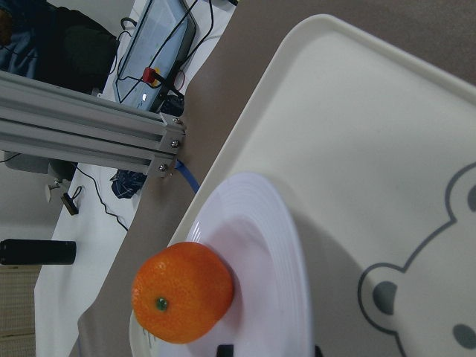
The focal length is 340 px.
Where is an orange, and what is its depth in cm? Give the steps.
Location: (182, 286)
Edges: (147, 260), (214, 324)
Size in pixels = sqrt((214 - 147)^2 + (324 - 260)^2) = 93 px
Real size: about 5.9 cm
Depth = focal length * real size / size in pixels = 340 * 5.9 / 93 = 21.6 cm
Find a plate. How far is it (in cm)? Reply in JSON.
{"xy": [243, 221], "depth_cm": 22.3}
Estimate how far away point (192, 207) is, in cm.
32.6
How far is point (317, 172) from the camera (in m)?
0.231
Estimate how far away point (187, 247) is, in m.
0.235
